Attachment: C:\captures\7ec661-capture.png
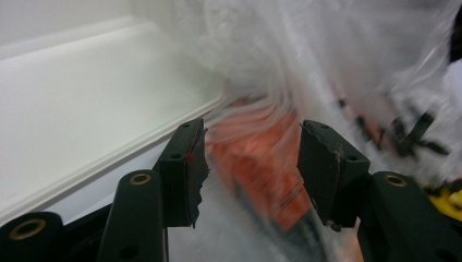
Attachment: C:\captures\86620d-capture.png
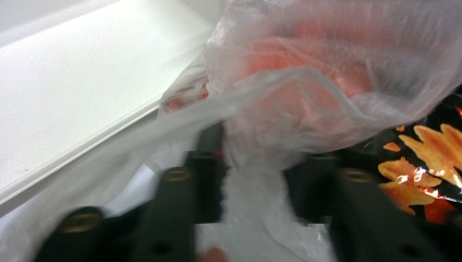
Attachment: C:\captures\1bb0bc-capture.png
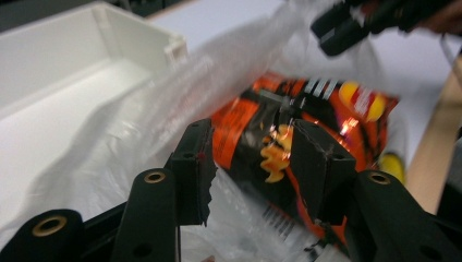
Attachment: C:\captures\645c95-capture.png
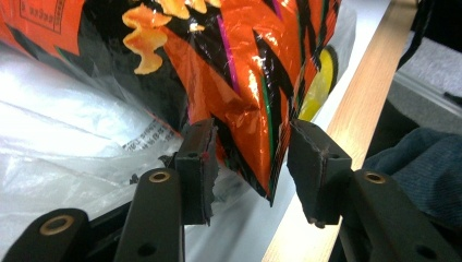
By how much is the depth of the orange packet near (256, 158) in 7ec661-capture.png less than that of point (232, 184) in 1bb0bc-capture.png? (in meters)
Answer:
0.053 meters
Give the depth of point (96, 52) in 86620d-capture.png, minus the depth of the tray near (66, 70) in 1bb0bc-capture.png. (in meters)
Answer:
-0.110 meters
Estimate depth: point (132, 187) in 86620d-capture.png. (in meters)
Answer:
0.158 meters
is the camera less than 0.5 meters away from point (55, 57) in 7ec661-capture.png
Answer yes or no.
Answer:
yes
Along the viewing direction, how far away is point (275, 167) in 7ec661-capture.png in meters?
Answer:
0.157 meters
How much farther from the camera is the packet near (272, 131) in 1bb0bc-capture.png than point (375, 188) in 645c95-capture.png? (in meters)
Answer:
0.128 meters
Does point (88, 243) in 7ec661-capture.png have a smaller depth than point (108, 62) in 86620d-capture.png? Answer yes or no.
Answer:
yes
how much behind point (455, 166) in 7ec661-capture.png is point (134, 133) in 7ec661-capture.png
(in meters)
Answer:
0.066 meters
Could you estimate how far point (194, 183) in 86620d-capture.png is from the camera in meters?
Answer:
0.071 meters
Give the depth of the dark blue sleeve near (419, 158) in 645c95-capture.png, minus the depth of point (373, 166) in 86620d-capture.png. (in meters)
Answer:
0.146 meters
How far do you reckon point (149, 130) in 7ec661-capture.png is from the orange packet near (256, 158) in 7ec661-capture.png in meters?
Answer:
0.109 meters
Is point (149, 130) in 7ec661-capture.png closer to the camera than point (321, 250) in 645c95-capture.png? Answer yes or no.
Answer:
no
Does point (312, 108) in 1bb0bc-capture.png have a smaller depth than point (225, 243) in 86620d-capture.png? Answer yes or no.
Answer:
no
